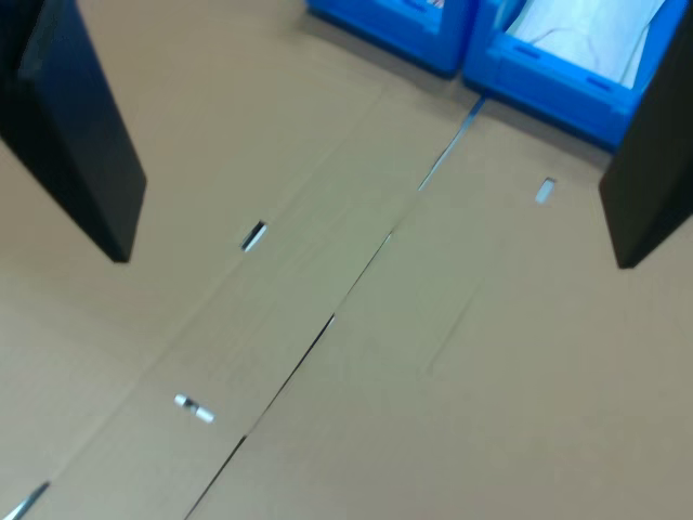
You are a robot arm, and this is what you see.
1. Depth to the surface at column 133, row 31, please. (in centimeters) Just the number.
57.0
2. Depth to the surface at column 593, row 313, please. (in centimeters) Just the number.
46.6
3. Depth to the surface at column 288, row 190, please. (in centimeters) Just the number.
49.8
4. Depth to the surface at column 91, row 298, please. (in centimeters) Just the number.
43.6
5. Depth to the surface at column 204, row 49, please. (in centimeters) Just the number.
56.7
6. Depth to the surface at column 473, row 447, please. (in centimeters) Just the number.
40.7
